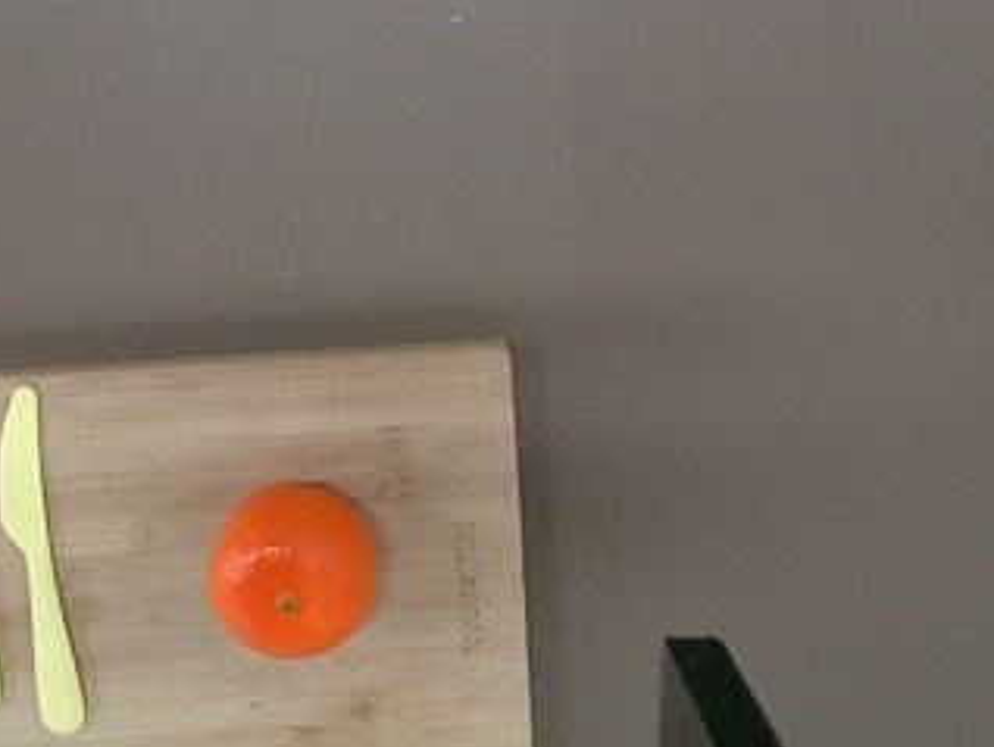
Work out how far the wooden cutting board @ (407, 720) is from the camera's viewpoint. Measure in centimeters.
58.7 cm
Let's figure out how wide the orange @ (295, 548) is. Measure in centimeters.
7.3 cm
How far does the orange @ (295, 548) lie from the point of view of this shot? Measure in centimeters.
52.1 cm
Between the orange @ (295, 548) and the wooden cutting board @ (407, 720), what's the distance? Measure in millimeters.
132 mm
